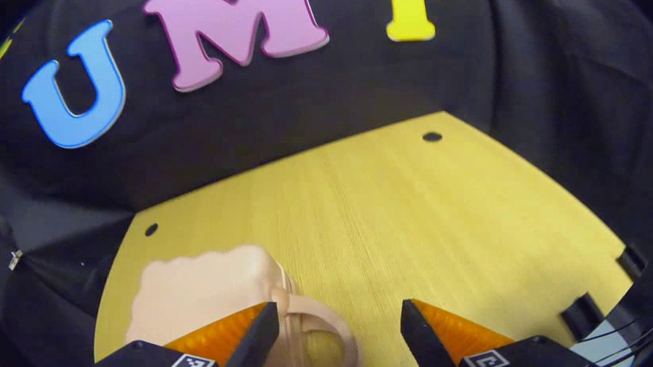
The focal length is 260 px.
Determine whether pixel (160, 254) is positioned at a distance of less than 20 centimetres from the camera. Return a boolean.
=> False
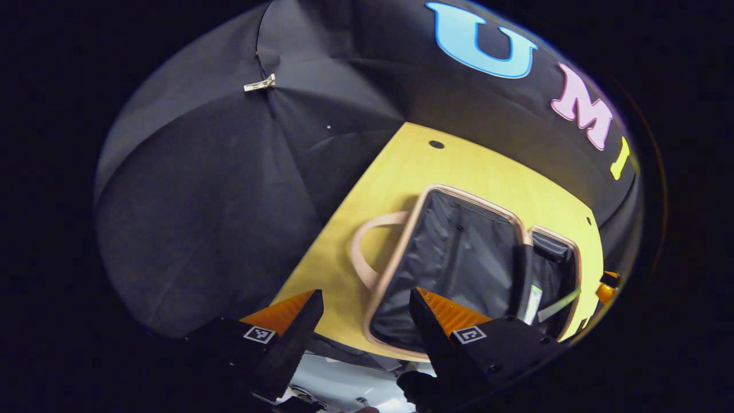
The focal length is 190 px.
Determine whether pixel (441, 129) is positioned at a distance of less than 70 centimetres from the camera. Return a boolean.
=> True
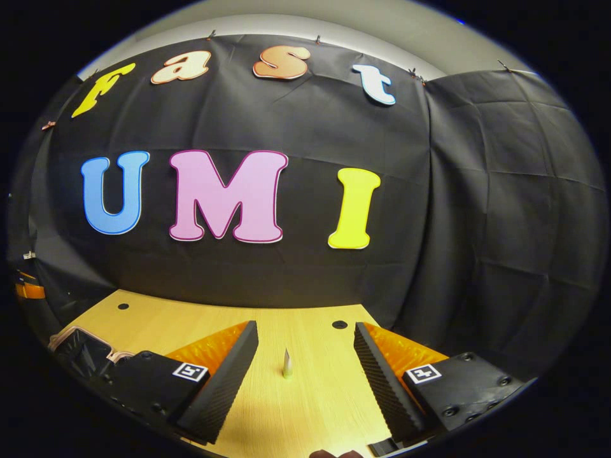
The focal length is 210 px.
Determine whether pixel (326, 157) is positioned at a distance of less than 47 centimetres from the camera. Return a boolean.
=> False
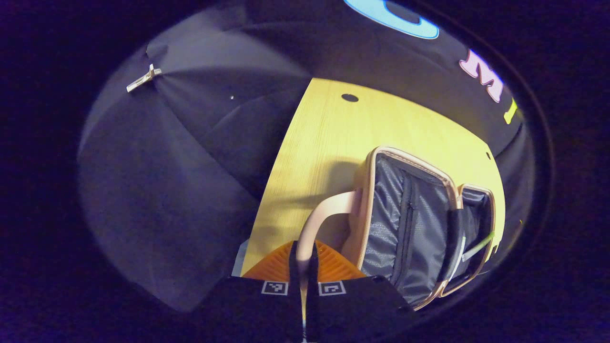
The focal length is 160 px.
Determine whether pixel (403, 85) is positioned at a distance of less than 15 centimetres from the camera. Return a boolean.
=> False
